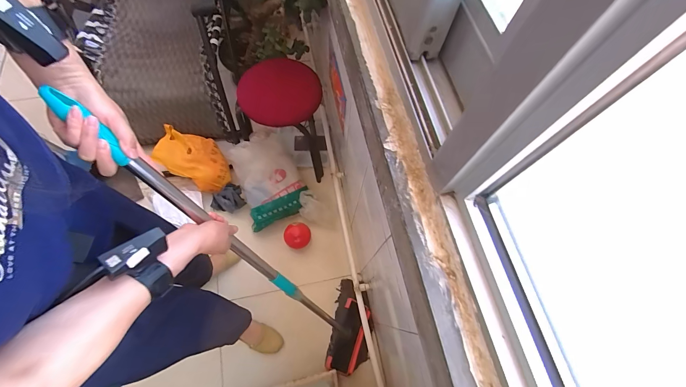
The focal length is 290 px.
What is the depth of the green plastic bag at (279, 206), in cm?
123.2
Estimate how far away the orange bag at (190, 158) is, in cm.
125.0
